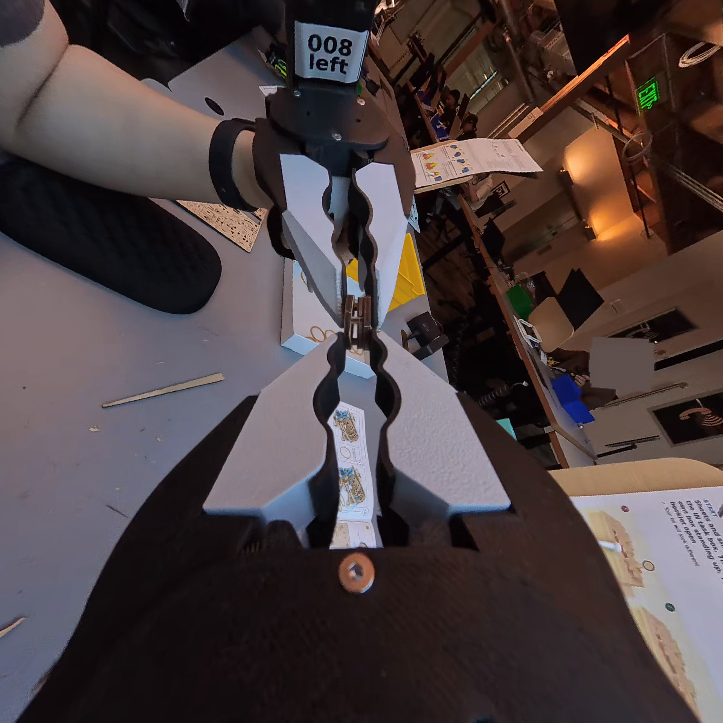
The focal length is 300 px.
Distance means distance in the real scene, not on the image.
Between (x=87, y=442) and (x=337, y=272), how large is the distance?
0.23 meters

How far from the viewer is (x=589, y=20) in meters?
3.51

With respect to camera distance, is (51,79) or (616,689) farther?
(51,79)

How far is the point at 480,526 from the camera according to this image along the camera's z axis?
0.06 m

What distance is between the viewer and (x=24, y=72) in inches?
8.69

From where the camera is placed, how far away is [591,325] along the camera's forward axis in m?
4.51

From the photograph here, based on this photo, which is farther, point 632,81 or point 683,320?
point 632,81

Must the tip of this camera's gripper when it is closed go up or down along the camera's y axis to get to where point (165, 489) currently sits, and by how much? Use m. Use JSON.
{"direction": "down", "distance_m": 0.042}

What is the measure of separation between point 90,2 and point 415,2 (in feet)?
21.50

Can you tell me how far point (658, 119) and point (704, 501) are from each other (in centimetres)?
651.3

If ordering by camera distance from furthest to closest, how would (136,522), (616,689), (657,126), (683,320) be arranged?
(657,126) > (683,320) > (136,522) > (616,689)

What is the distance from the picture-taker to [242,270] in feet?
1.38

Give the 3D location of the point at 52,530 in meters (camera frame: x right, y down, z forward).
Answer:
(-0.199, 0.109, 0.196)

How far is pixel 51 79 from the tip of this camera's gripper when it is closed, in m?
0.32

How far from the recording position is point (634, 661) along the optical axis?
4.4 centimetres

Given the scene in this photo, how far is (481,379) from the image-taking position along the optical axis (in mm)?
2643

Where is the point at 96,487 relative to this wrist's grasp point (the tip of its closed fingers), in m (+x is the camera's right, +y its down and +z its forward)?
(-0.190, 0.104, 0.066)

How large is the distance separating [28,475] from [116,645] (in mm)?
244

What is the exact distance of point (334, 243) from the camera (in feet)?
0.49

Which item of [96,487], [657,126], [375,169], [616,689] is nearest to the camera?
[616,689]

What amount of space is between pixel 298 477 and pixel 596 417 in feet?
16.61

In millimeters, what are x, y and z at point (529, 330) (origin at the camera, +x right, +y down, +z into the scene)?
(1194, -224, 2159)

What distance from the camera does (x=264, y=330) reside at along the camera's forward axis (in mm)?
400

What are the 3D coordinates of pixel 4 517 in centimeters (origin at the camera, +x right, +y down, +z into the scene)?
(-21.7, 9.5, 18.5)

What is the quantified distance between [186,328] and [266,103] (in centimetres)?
22.7

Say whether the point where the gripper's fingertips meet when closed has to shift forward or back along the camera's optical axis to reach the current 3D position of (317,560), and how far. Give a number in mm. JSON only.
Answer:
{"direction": "back", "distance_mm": 102}

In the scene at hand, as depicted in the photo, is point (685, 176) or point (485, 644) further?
point (685, 176)
